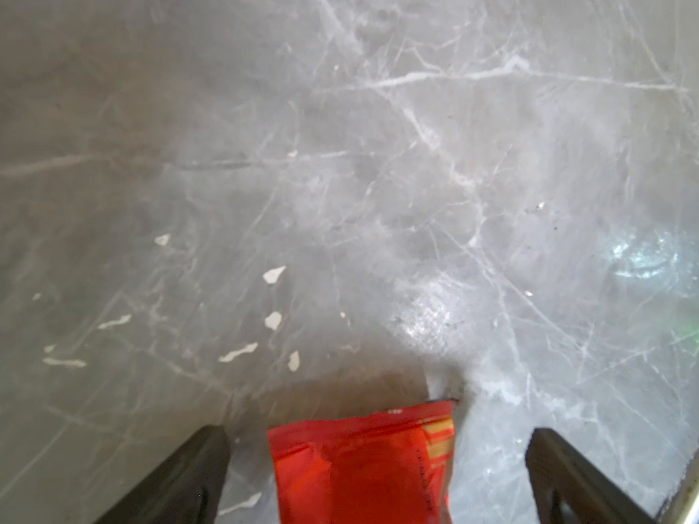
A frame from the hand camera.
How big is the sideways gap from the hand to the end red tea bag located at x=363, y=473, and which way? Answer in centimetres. 0.2 to the left
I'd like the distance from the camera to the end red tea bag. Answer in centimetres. 9.4
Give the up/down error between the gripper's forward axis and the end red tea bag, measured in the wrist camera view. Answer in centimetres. 0.5 down
